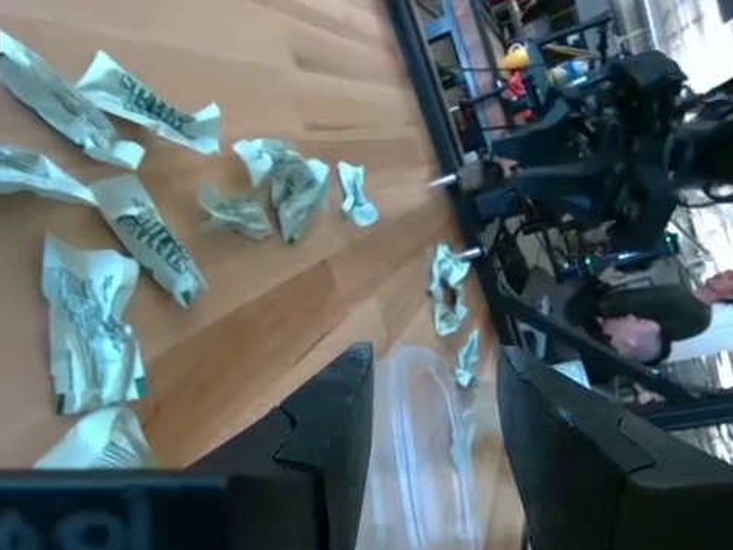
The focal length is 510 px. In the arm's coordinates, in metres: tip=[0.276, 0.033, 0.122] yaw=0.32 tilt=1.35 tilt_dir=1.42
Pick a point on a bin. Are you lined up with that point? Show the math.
Bin: at (416, 437)
Spot straight below the gripper: (59, 466)
Error right in the image ≈ 0.250 m
Error up in the image ≈ 0.107 m
Image right, in the arm's axes = (cos(yaw), sin(yaw)) = (cos(0.32), sin(0.32)) = (0.949, 0.315)
Image up, in the arm's axes = (-sin(yaw), cos(yaw)) = (-0.315, 0.949)
Move = error right × image right + error up × image up = 0.250 × (0.949, 0.315) + 0.107 × (-0.315, 0.949) = (0.204, 0.180) m
Goal = tip + move = (0.276, 0.033) + (0.204, 0.180) = (0.480, 0.213) m
Distance to move = √(0.204² + 0.180²) = 0.272 m
Lined up (within 0.02 m)? 0.272 ≥ 0.02, so no
